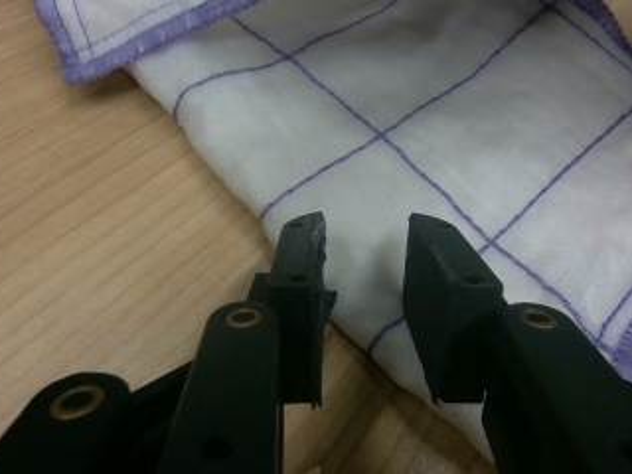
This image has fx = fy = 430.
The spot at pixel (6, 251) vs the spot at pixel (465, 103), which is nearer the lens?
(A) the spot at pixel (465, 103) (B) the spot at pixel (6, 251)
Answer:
B
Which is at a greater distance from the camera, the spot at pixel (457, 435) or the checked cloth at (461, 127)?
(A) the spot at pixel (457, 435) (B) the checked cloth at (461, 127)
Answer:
B
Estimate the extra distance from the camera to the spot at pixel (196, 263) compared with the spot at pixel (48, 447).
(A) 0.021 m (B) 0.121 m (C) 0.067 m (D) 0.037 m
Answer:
C
